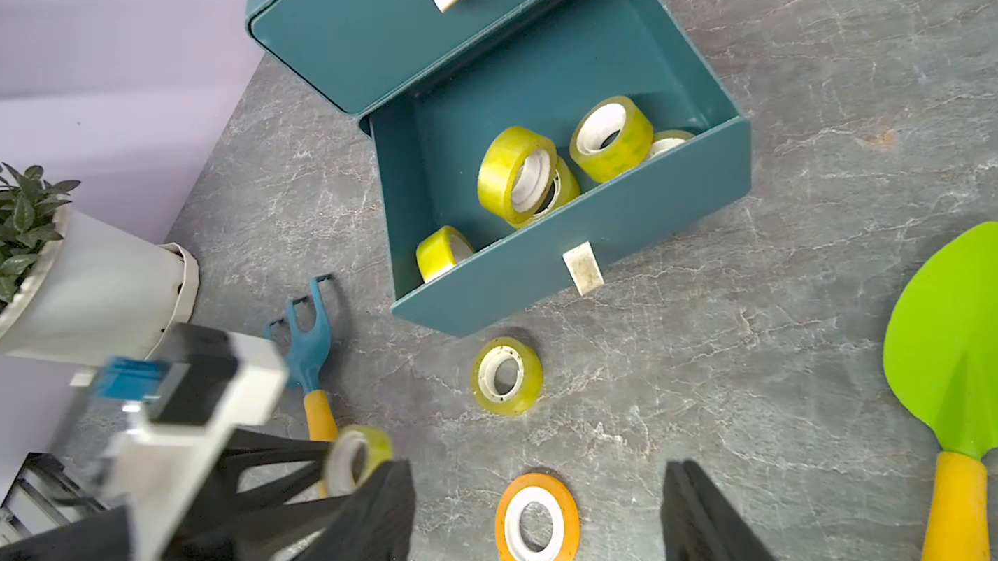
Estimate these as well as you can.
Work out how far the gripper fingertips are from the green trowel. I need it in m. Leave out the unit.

0.262

